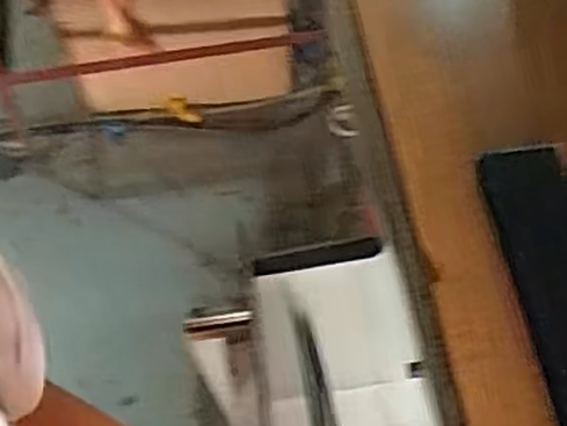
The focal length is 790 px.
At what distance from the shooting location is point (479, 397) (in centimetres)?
53.3

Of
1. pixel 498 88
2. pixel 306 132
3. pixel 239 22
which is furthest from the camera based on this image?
pixel 306 132

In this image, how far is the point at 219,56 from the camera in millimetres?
1720

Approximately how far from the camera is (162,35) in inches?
68.33

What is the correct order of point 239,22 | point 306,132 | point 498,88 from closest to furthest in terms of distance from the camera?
1. point 498,88
2. point 239,22
3. point 306,132

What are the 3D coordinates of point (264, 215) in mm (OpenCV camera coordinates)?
(-40, 5, 1737)

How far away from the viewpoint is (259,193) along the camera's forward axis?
1.741m

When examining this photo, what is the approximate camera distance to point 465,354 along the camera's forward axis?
1.814 feet

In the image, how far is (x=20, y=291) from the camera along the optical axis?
0.356 m

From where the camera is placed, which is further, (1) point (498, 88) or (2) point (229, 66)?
(2) point (229, 66)

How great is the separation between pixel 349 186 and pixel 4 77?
0.781 metres

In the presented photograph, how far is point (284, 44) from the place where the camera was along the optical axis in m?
1.705

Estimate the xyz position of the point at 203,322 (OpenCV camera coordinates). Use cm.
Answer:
(-9.3, 12.7, 92.0)

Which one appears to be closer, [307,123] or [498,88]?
[498,88]

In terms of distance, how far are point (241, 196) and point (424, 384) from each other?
1.178 meters

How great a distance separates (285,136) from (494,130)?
1.058 metres

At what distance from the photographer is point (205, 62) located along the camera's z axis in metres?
1.738

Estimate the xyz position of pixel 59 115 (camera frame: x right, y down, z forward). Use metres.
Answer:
(-0.499, -0.217, 1.794)

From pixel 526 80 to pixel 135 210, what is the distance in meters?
1.111

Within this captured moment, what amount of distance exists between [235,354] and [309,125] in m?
0.987

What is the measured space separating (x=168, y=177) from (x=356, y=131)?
44.5cm

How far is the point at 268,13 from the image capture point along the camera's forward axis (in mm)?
1656

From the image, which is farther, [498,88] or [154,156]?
[154,156]
